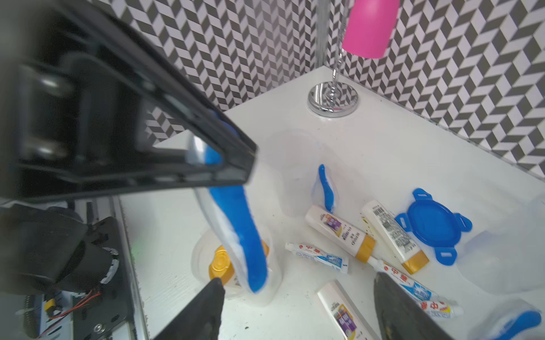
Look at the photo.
**Should you shift left or right to be lined up with the toothpaste tube seen at [303, 250]?**
Right.

**Sideways, where's the blue lid seen at [436, 225] compared to the fingertips?**
10.0 inches to the right.

**How far does the arm still need to advance before the fingertips are even with the blue lid seen at [436, 225]?**
7.9 inches.

**Forward distance along the tool axis, fingertips to the toothpaste tube seen at [303, 250]?**
6.5 inches.

